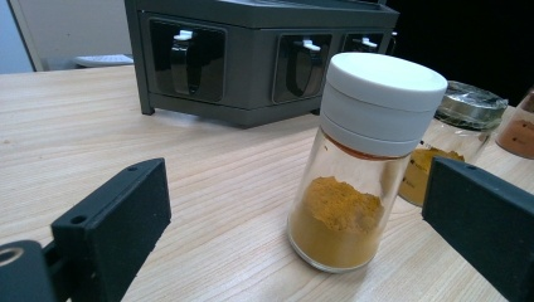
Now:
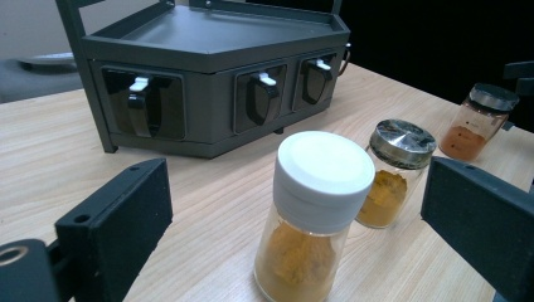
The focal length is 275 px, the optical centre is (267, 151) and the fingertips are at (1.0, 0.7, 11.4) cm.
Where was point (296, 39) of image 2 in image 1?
[343, 10]
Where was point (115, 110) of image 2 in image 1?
[157, 66]
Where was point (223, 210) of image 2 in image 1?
[255, 173]
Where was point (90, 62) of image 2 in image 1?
[139, 13]
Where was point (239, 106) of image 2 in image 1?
[280, 72]
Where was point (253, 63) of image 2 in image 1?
[299, 27]
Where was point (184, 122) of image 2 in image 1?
[223, 82]
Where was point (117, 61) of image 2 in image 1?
[165, 12]
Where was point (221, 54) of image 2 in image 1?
[267, 9]
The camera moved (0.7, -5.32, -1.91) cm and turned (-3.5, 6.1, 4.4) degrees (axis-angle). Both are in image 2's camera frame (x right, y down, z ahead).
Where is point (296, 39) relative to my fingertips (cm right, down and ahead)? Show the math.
Same point in image 1: (343, 10)
Lens distortion: small
Corrected for the turn = (343, 10) rotated by (3.5, -6.1, -4.4) degrees = (303, -13)
Parallax in y = -13 − 39 = -52 px
Pixels from centre = -13 − 151 = -164 px
Depth = (focal length × move down − pixels from centre × move ahead) ÷ parallax = (275 × (-5.32) − (-164) × (-1.91)) ÷ (-52) = (-1463 − 313.24) ÷ (-52) = -1776.24 ÷ (-52) = 34.2 cm
Right of the camera ≈ 3.7 cm
Down from the camera ≈ -14.1 cm
From the fingertips = (right, down, depth) − fingertips = (3.7, -14.1, 34.2) − (1.0, 0.7, 11.4) = (2.7, -14.8, 22.8) cm
Between the fingers? no
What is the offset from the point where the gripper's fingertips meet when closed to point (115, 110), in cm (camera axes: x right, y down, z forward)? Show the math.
Same point in image 1: (157, 66)
Lens distortion: small
Corrected for the turn = (157, 66) rotated by (3.5, -6.1, -4.4) degrees = (111, 53)
Parallax in y = 53 − 110 = -57 px
Pixels from centre = 53 − 151 = -98 px
Depth = (focal length × move down − pixels from centre × move ahead) ÷ parallax = (275 × (-5.32) − (-98) × (-1.91)) ÷ (-57) = (-1463 − 187.18) ÷ (-57) = -1650.18 ÷ (-57) = 29.0 cm
Right of the camera ≈ -16.2 cm
Down from the camera ≈ -4.4 cm
From the fingertips = (right, down, depth) − fingertips = (-16.2, -4.4, 29.0) − (1.0, 0.7, 11.4) = (-17.2, -5.1, 17.6) cm
Between the fingers? no
